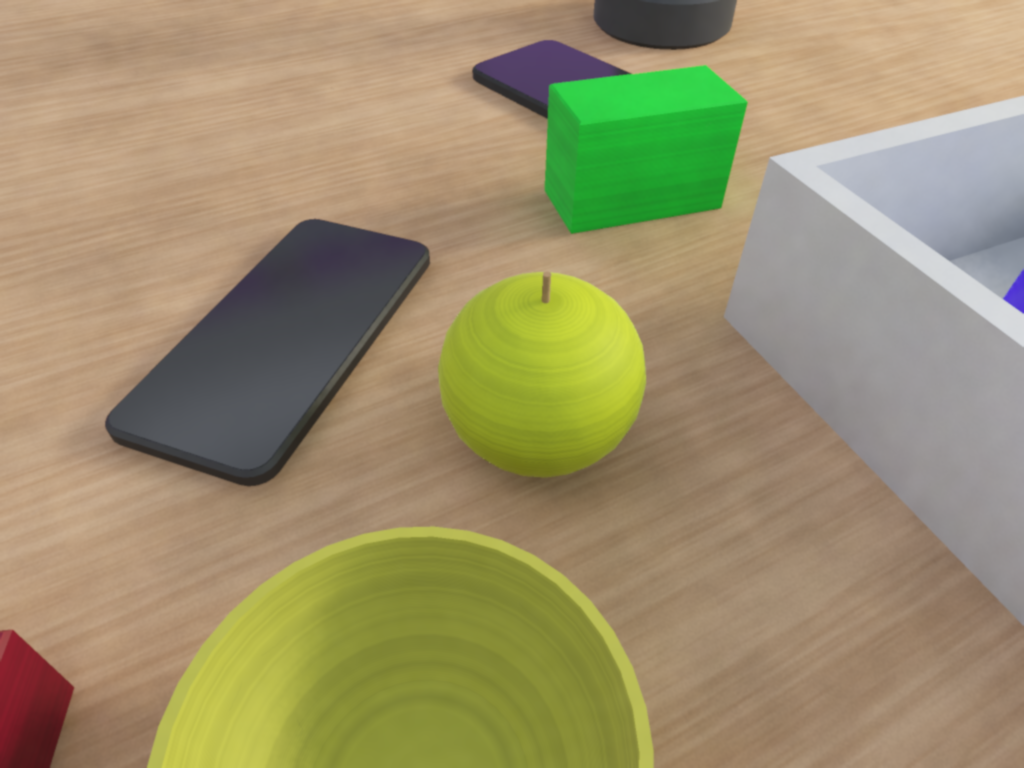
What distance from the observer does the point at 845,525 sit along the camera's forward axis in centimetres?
24.3

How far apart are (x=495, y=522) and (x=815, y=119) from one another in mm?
343

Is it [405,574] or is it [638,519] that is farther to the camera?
[638,519]

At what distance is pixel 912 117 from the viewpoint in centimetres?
44.5

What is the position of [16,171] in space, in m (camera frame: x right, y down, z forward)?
(-0.265, -0.114, 0.392)

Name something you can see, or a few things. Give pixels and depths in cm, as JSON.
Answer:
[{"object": "phone", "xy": [270, 353], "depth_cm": 28.5}]

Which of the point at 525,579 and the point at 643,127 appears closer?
the point at 525,579

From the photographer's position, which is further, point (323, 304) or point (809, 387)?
point (323, 304)

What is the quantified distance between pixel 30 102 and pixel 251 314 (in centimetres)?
27.8

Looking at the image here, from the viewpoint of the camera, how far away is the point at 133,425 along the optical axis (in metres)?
0.259

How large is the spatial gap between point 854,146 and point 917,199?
5.0cm

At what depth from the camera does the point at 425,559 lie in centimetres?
19.4

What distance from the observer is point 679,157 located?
13.48 inches

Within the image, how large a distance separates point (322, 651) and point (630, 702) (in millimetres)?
83

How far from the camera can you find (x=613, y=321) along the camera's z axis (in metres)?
0.225

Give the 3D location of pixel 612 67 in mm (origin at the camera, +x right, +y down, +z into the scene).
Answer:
(65, -204, 471)

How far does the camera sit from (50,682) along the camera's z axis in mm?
191

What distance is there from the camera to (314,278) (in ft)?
1.042
